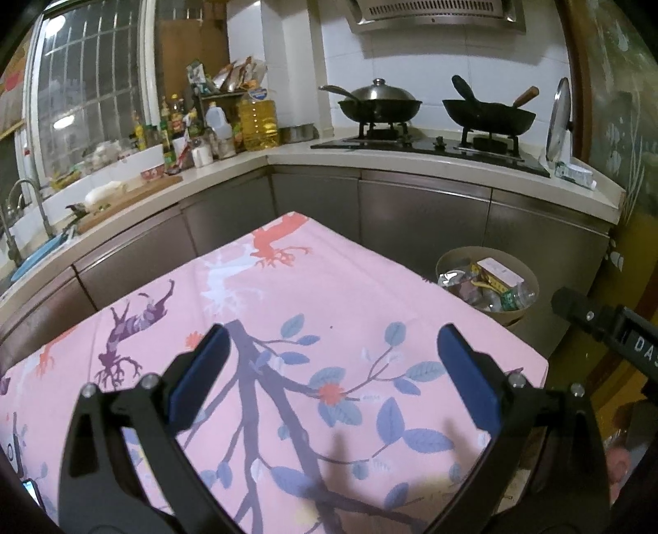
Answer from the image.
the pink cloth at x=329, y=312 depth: 34 centimeters
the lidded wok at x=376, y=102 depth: 68 centimeters
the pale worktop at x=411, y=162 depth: 57 centimeters
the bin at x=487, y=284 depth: 36 centimeters
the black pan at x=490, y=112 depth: 50 centimeters
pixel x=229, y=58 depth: 101 centimeters
